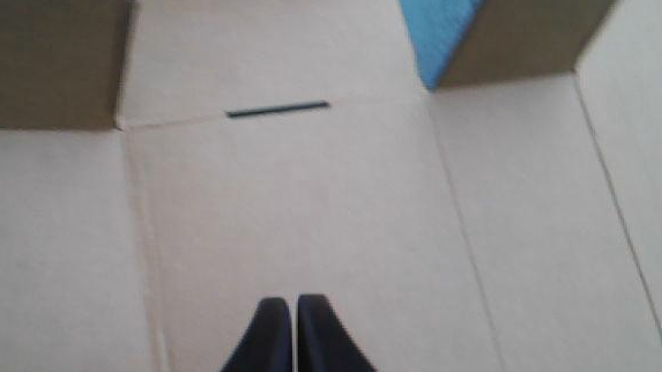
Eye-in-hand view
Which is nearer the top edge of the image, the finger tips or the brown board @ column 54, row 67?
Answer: The brown board @ column 54, row 67.
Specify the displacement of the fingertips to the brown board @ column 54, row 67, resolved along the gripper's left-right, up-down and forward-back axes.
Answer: 11.6 centimeters to the left, then 2.7 centimeters up, then 19.0 centimeters forward.
